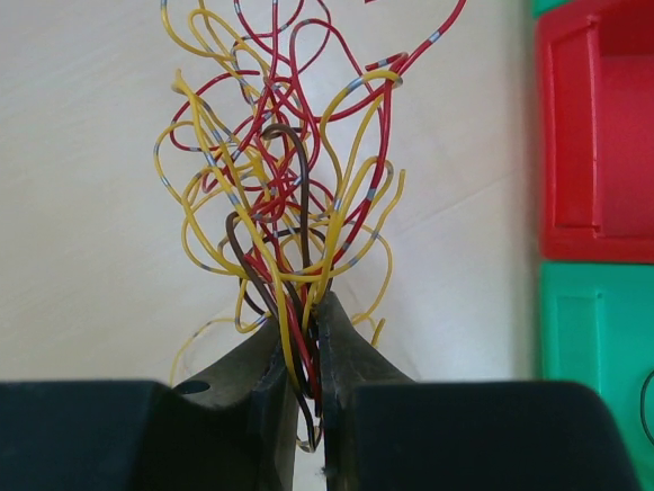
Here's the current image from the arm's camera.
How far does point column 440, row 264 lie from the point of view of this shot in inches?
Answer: Approximately 9.7 in.
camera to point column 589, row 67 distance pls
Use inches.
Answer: Approximately 7.7 in.
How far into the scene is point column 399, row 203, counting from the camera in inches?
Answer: Approximately 9.7 in.
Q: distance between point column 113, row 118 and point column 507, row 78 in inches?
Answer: Approximately 8.9 in.
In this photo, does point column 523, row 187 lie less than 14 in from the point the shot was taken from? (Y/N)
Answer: Y.
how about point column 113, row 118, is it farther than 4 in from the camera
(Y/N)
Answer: Y.
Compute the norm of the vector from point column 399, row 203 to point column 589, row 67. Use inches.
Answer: Approximately 4.3 in.
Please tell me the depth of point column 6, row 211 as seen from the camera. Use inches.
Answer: Approximately 10.3 in.
